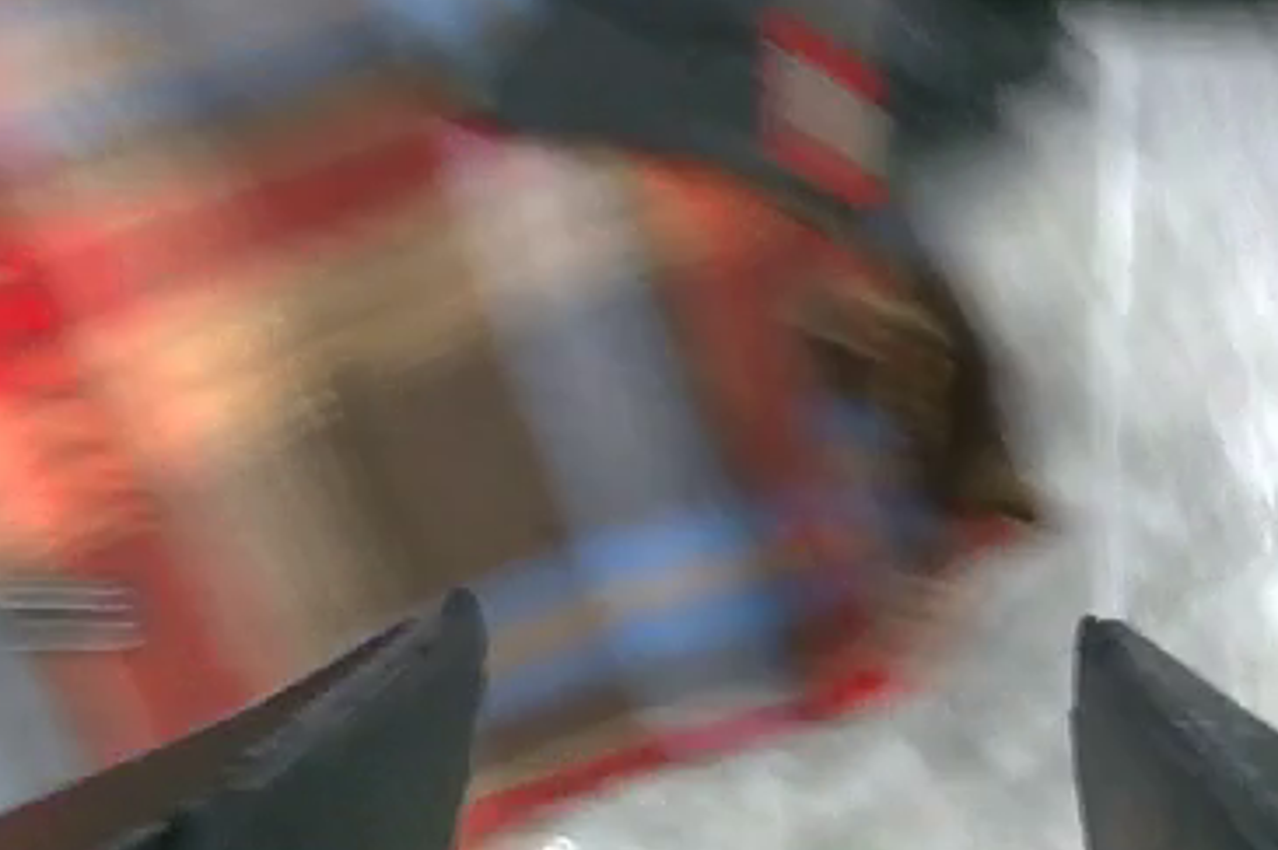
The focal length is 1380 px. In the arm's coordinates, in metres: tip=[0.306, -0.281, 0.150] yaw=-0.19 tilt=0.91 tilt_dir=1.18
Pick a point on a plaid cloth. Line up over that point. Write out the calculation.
Plaid cloth: at (152, 344)
Spot straight below the gripper: (657, 575)
Gap right in the picture ≈ -0.086 m
Gap up in the picture ≈ 0.039 m
Picture right, in the arm's axes = (cos(yaw), sin(yaw)) = (cos(-0.19), sin(-0.19)) = (0.982, -0.189)
Picture up, in the arm's axes = (-sin(yaw), cos(yaw)) = (0.189, 0.982)
Move = gap right × picture right + gap up × picture up = -0.086 × (0.982, -0.189) + 0.039 × (0.189, 0.982) = (-0.077, 0.055) m
New position = tip + move = (0.306, -0.281) + (-0.077, 0.055) = (0.229, -0.226) m
Length of the move = √((-0.077)² + 0.055²) = 0.095 m
Lined up already (within 0.02 m)? 0.095 ≥ 0.02, so no
